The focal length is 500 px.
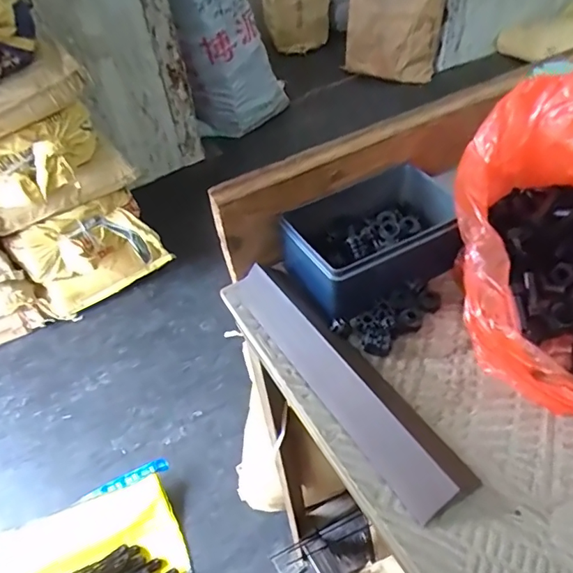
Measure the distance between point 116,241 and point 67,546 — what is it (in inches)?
34.72

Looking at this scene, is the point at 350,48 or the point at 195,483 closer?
the point at 195,483

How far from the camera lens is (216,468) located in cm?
121.1

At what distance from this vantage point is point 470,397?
36.5 centimetres

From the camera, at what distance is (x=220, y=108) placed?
224.0cm

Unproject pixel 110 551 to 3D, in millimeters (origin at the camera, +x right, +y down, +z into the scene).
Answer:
(-380, 572, 1076)

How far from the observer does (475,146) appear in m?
0.415

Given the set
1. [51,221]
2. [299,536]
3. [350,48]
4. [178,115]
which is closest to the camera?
[299,536]

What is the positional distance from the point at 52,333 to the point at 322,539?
3.628 ft

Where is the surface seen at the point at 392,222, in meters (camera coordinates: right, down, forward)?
(0.098, -0.060, 0.465)

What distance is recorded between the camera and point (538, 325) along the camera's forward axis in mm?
412

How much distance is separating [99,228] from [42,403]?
1.751 ft

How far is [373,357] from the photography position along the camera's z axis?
397mm

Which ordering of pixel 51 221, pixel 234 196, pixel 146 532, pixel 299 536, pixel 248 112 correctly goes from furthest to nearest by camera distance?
1. pixel 248 112
2. pixel 51 221
3. pixel 146 532
4. pixel 299 536
5. pixel 234 196

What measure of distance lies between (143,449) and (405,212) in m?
1.030

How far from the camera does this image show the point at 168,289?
1676 millimetres

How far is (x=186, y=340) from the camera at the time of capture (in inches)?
59.88

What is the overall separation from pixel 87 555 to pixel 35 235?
2.881ft

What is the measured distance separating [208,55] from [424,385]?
1995 millimetres

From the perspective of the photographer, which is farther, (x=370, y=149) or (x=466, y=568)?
(x=370, y=149)

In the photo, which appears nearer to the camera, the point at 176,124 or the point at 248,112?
the point at 176,124

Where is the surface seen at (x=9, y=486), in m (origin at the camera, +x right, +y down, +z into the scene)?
(-0.690, 0.499, 1.242)

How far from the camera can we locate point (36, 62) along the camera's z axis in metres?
1.141
